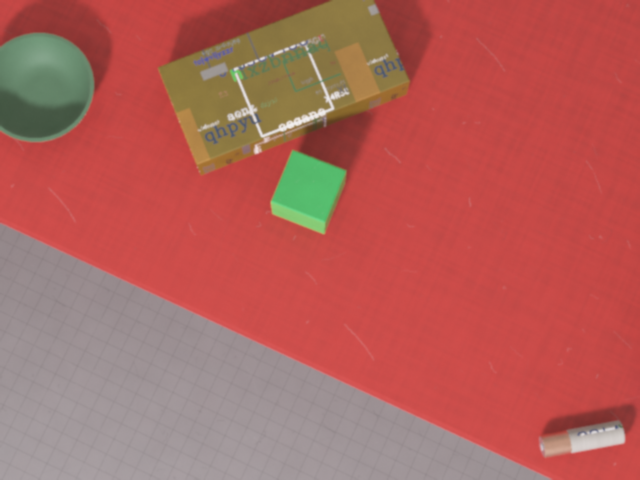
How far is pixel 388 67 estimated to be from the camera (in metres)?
0.980

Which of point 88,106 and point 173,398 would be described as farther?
point 173,398

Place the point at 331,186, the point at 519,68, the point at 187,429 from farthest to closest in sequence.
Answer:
the point at 187,429 → the point at 519,68 → the point at 331,186

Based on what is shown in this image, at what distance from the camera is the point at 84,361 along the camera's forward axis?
1578mm

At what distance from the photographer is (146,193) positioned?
0.997 m

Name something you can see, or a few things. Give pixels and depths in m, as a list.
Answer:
- bowl (43,87): 1.009 m
- block (308,191): 0.950 m

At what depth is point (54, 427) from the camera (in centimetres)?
156.1

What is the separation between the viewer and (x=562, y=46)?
1.024 meters

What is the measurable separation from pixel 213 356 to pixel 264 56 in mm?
679

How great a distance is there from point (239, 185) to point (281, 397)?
24.64 inches

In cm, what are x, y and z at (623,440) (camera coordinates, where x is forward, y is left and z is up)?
(94.6, -24.1, -15.9)

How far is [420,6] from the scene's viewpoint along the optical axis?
1030 millimetres

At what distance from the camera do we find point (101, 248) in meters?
0.987

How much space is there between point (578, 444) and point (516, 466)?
0.630 meters

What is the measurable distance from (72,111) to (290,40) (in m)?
0.194

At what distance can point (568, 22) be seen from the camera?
1028 millimetres

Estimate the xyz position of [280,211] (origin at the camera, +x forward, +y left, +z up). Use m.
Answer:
(0.971, 0.032, 0.023)

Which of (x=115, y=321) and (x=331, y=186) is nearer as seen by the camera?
(x=331, y=186)
